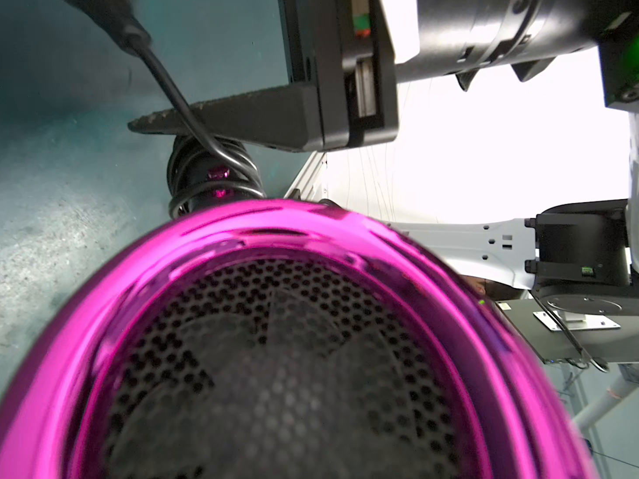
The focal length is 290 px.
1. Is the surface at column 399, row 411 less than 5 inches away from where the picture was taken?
yes
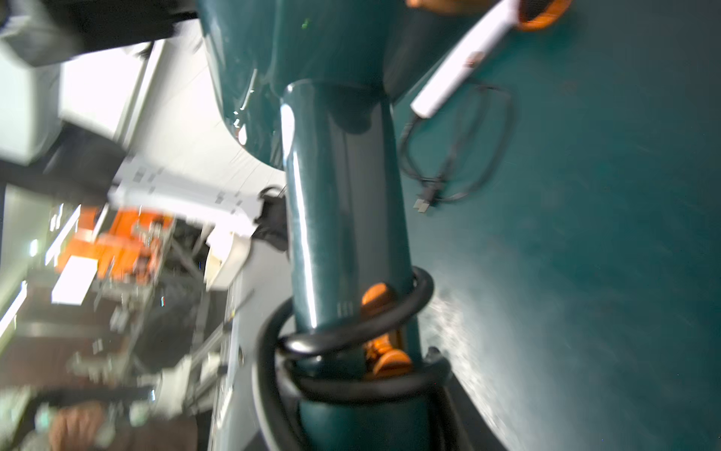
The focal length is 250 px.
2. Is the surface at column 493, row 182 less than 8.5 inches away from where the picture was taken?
no
